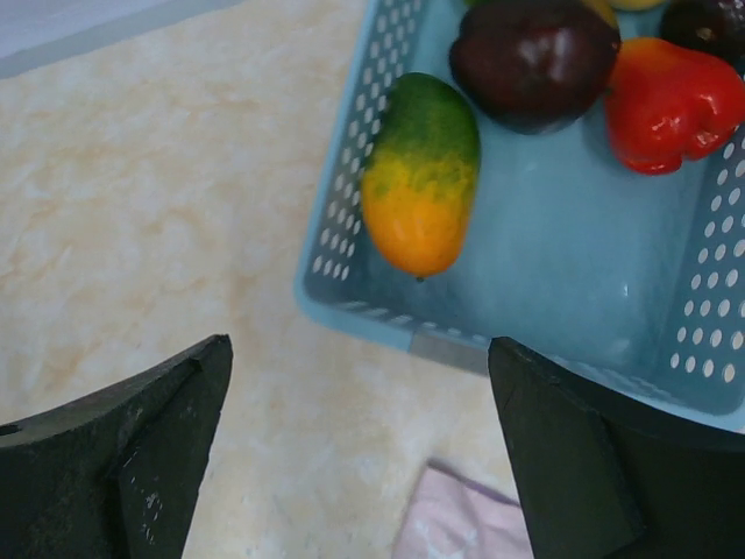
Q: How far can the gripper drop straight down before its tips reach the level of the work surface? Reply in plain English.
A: The tool tip's height over the work surface is 151mm.
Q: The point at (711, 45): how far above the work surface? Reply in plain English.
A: Measured up from the work surface, the point at (711, 45) is at 39mm.
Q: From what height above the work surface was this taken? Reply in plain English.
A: The lens's height over the work surface is 298mm.
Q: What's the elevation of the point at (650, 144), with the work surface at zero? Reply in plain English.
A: Relative to the work surface, the height of the point at (650, 144) is 44mm.
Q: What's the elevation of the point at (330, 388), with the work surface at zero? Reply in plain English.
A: Measured up from the work surface, the point at (330, 388) is at 0mm.
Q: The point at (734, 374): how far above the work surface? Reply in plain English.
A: The point at (734, 374) is 70mm above the work surface.
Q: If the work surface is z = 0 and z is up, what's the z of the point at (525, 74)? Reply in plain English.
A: Relative to the work surface, the height of the point at (525, 74) is 62mm.
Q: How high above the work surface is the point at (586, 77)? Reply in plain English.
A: The point at (586, 77) is 63mm above the work surface.
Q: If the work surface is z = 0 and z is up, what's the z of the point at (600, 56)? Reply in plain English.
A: Relative to the work surface, the height of the point at (600, 56) is 67mm.
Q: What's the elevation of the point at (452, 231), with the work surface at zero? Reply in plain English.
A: Measured up from the work surface, the point at (452, 231) is at 52mm.
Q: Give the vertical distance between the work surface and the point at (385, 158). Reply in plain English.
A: Measured up from the work surface, the point at (385, 158) is at 61mm.
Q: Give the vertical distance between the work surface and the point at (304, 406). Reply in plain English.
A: Measured up from the work surface, the point at (304, 406) is at 0mm.
